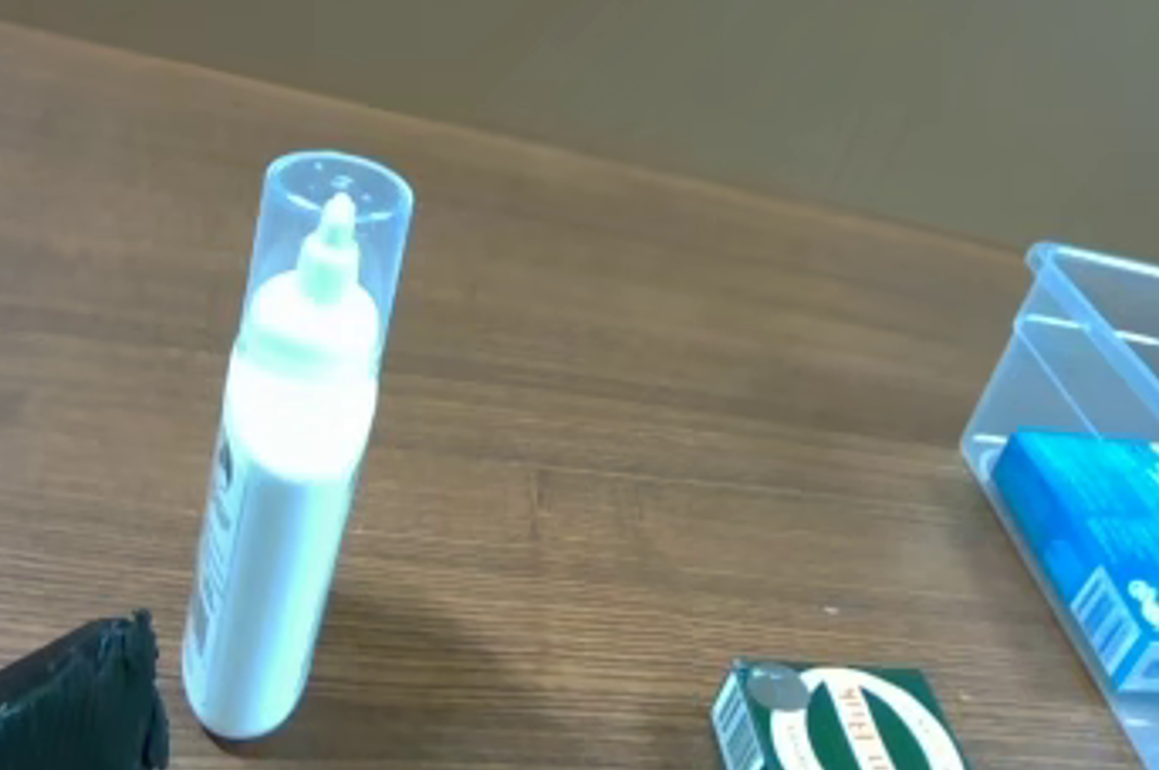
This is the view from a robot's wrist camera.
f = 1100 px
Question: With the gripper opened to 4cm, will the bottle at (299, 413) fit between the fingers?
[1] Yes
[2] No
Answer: 1

